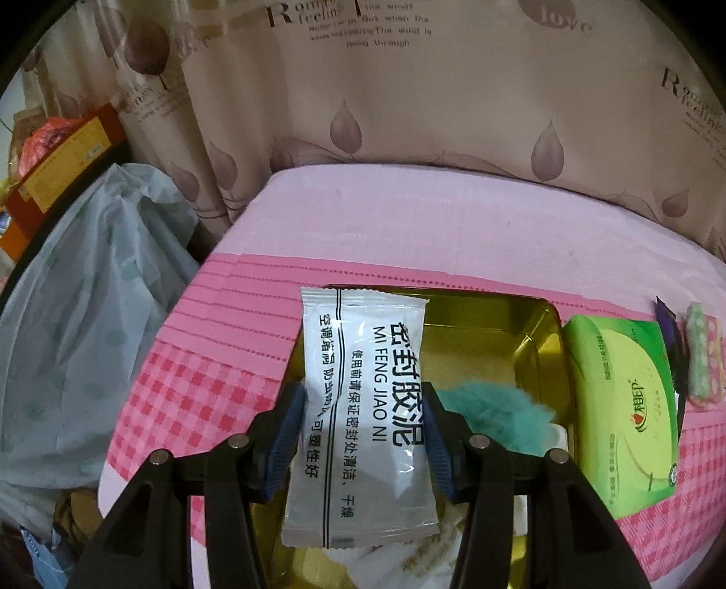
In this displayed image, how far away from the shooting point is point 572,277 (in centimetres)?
22.8

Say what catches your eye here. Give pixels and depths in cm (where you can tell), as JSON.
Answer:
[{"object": "green tissue pack", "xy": [622, 408]}, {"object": "open gold tin", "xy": [536, 317], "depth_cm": 17.8}, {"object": "black sachet", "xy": [667, 326]}, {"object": "white sachet", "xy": [368, 453], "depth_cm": 9.5}, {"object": "grey plastic bag", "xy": [91, 317]}, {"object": "patterned towel roll", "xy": [703, 358]}]

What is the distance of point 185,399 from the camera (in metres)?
0.216

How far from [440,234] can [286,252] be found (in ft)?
0.569

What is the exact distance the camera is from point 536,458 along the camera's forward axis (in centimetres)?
6.9

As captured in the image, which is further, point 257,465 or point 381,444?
point 381,444

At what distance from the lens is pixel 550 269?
0.239m

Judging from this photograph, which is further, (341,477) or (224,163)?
(224,163)

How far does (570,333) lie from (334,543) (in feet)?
0.574

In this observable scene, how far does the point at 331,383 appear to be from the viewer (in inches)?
4.57

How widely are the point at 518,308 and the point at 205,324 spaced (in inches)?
11.48

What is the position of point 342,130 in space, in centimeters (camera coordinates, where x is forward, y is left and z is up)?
(35.6, 2.4, 27.3)

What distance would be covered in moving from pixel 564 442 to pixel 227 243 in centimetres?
40.7

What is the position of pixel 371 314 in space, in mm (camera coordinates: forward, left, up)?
(132, -6, -2)

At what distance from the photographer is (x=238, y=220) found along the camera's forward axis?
14.60 inches

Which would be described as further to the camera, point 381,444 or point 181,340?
point 181,340

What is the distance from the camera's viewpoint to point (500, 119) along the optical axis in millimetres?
264

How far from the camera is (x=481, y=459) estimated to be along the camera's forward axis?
6.9cm
